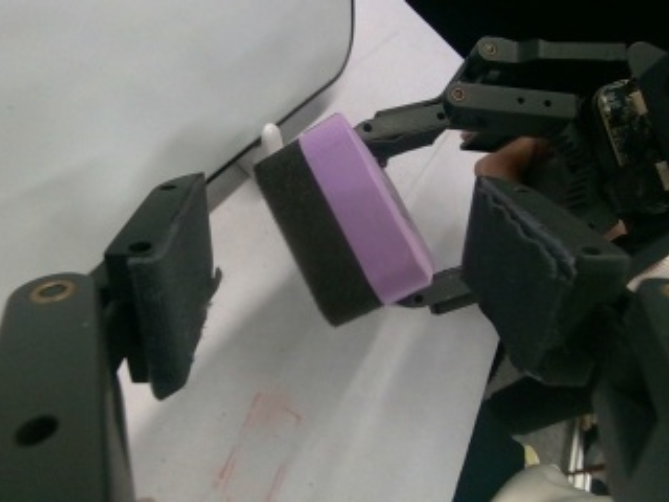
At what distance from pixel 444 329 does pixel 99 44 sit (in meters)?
0.235

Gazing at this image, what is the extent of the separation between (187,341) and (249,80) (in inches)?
6.01

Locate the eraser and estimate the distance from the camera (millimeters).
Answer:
[360,210], 105 millimeters

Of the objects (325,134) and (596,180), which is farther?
(596,180)

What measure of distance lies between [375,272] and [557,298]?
0.130 ft

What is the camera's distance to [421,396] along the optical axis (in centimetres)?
25.2

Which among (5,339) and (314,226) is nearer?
(5,339)

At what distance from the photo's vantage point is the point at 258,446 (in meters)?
0.192

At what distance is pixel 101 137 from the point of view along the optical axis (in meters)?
0.146

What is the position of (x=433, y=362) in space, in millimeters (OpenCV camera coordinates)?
(58, 65, 268)

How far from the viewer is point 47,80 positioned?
0.125 m

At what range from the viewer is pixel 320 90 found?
0.273m

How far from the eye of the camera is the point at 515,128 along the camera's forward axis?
17.5cm

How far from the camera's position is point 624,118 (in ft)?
0.537

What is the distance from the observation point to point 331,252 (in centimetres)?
10.8

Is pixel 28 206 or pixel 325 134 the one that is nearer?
pixel 325 134

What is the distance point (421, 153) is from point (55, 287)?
311 millimetres

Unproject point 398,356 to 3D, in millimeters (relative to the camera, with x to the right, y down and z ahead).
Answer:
(35, 59, 256)
